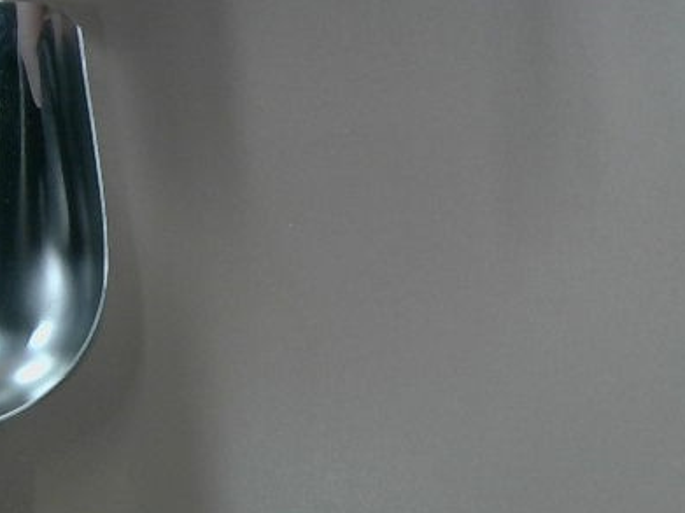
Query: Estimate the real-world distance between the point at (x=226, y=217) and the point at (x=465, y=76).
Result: 9.9 centimeters
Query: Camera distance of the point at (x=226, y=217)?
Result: Its depth is about 29.2 centimeters.
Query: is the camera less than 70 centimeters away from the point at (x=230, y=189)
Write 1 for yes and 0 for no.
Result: 1
